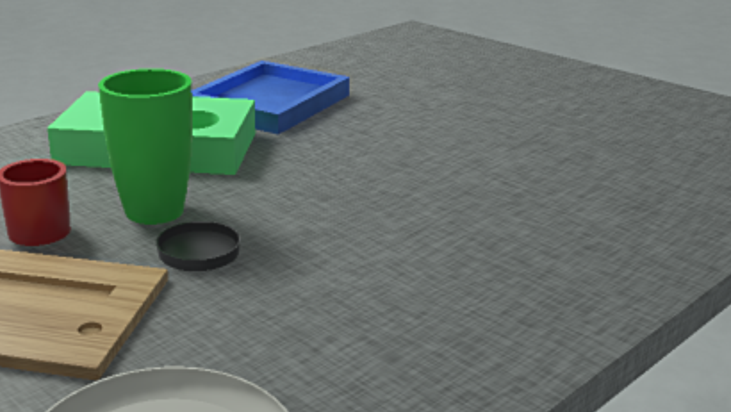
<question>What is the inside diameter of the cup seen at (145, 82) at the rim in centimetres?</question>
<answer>6 cm</answer>
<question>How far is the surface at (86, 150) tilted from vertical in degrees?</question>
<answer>0 degrees</answer>
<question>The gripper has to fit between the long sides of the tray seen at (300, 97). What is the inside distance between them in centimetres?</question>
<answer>10 cm</answer>
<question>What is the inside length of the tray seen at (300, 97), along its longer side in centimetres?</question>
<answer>12 cm</answer>
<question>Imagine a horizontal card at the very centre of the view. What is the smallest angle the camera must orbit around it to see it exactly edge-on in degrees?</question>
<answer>25 degrees</answer>
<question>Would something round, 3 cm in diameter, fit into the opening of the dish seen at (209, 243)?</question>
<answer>Yes</answer>
